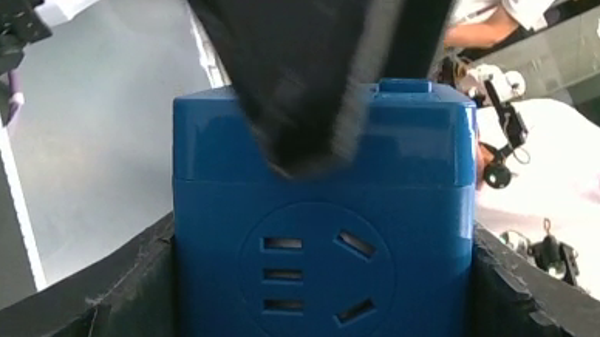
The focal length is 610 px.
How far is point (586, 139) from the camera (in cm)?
121.4
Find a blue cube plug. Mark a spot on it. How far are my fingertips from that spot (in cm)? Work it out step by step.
Where the fingertips would meet: pixel (327, 223), depth ≈ 14.9 cm
Blue cube plug: pixel (327, 282), depth ≈ 11.6 cm
Ahead = object depth - fingertip depth = 11.6 - 14.9 = -3.3 cm
Right of the fingertips ≈ 0.0 cm
Down from the fingertips ≈ 0.7 cm
Total distance = √(ahead² + right² + down²) = √((-3.3)² + 0.0² + 0.7²) = 3.4 cm
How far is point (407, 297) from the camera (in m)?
0.116
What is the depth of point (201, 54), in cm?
87.7
